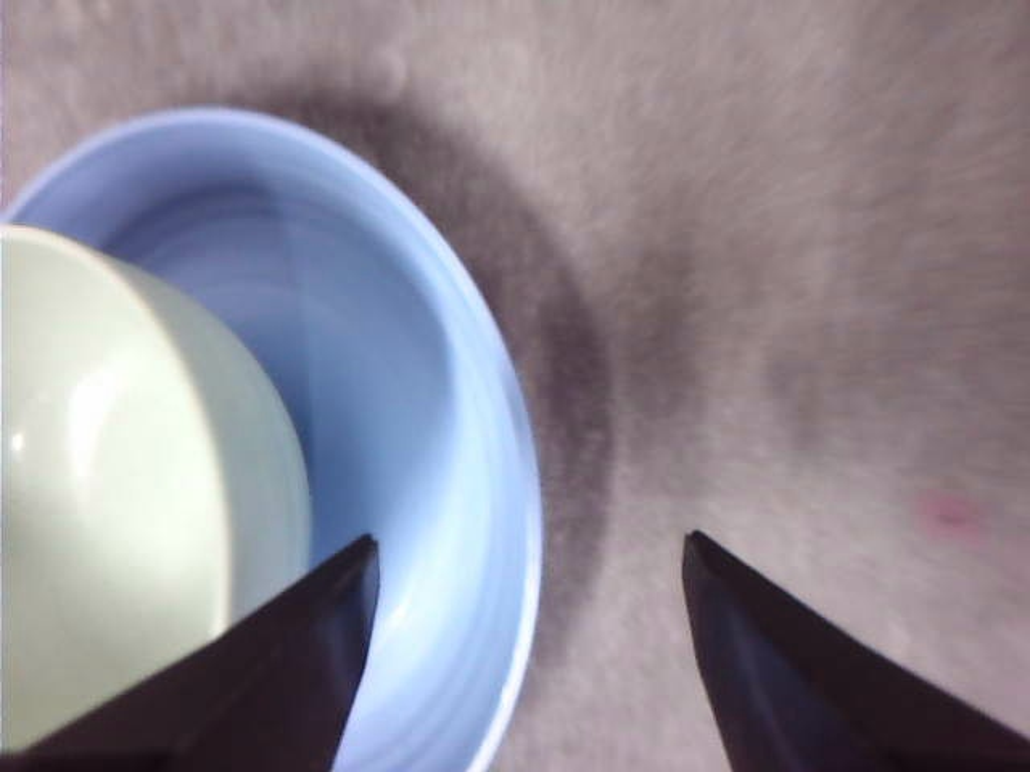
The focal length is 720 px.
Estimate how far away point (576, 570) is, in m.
0.17
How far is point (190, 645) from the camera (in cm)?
19.4
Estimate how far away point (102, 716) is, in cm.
7.2
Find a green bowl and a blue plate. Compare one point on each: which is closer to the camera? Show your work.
Green bowl: pixel (115, 481), depth ≈ 21.0 cm
Blue plate: pixel (436, 402), depth ≈ 19.0 cm
Compare the depths: 19.0 < 21.0
Answer: blue plate
